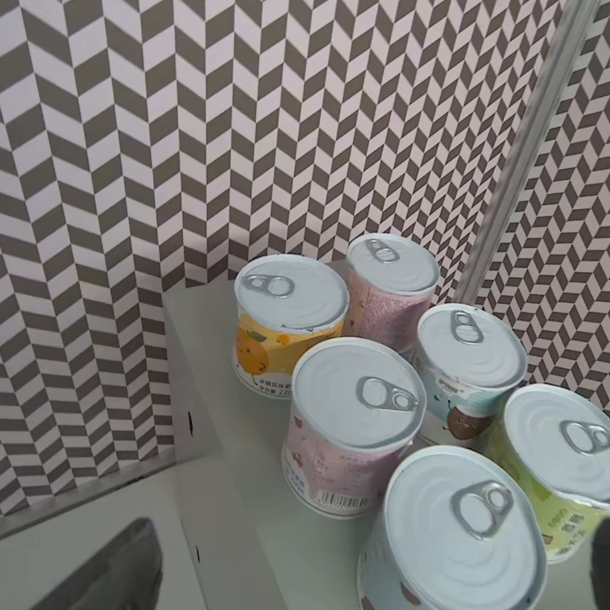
The scene depth at the green can at (x=559, y=446) is 24 centimetres.
To fit around the pale-labelled can at (x=356, y=416), the fingers should spread 6 centimetres.
The 3D distance between the green can at (x=559, y=446) and the pale-labelled can at (x=356, y=416) comes to 12 centimetres.
